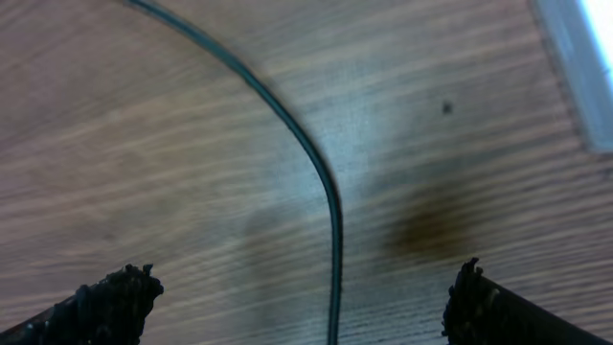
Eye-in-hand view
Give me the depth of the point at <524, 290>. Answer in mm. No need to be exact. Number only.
127
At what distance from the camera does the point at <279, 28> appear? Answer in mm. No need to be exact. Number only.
152
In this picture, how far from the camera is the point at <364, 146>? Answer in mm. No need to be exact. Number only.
143
